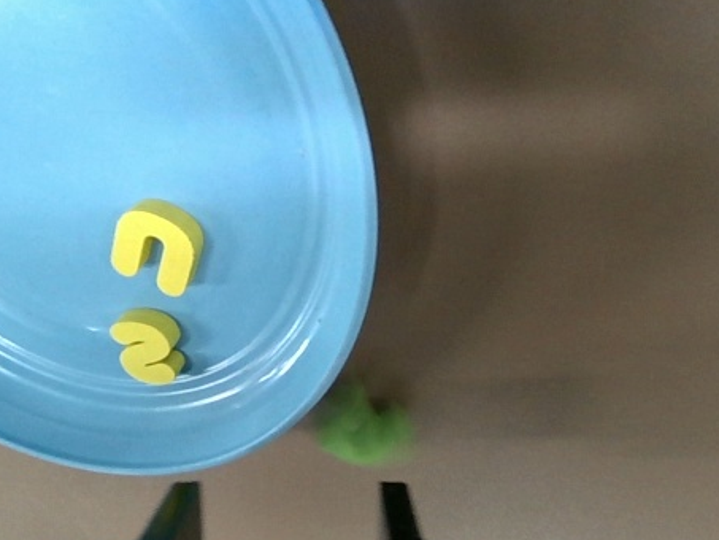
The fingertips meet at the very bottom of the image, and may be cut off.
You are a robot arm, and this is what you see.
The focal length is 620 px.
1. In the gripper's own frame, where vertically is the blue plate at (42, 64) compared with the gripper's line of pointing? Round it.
Up by 12 cm.
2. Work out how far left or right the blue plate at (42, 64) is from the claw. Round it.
Left by 6 cm.
